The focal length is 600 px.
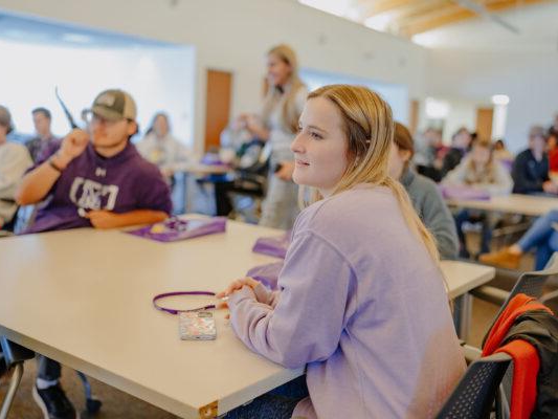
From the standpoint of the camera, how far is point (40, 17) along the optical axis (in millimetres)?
6928

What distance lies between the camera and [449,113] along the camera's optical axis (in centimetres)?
1695

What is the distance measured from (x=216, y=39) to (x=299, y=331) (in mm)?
8494

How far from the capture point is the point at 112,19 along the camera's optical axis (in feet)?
25.0

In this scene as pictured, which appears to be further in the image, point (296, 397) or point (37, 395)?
point (37, 395)

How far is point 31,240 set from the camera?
86.8 inches

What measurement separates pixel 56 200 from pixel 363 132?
1.73 m

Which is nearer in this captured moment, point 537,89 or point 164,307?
point 164,307

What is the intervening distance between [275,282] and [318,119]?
0.62 metres

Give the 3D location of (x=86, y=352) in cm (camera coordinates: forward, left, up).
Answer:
(120, 39, -29)

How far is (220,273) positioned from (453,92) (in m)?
14.3

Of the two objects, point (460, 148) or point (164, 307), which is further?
point (460, 148)

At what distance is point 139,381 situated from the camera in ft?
3.56

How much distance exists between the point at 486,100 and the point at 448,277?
1402 centimetres

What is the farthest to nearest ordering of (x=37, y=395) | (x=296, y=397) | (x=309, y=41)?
(x=309, y=41)
(x=37, y=395)
(x=296, y=397)

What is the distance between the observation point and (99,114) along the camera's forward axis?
2.50 m

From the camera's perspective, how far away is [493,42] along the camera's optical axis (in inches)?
563

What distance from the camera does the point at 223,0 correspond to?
29.7ft

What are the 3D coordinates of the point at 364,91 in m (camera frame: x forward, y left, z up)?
(1.28, -0.18, 0.25)

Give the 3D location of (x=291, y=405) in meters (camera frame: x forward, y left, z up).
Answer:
(1.28, -0.03, -0.42)

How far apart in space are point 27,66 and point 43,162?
650 centimetres

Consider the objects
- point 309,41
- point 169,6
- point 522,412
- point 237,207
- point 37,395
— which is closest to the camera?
point 522,412

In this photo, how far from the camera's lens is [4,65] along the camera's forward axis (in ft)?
24.9
